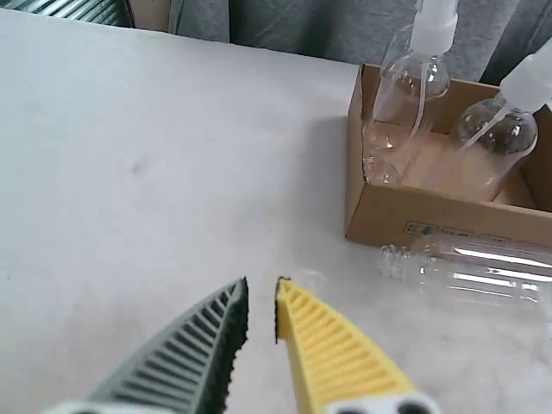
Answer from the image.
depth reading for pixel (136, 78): 14.1 inches
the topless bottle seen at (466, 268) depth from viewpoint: 9.9 inches
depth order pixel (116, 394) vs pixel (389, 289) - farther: pixel (389, 289)
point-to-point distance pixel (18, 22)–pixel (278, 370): 17.1 inches
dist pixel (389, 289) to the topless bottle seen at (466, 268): 2.2 inches
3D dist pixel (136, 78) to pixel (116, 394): 13.2 inches
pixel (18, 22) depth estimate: 15.8 inches
